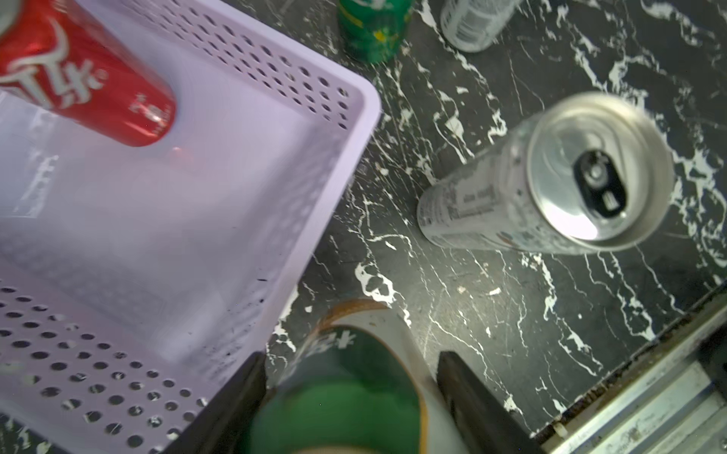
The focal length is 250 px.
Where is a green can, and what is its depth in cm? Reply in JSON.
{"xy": [372, 21], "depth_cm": 19.4}
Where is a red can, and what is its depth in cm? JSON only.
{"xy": [69, 68], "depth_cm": 14.7}
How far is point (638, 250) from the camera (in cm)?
23.8
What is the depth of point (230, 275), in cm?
22.6
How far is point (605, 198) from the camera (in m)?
0.09
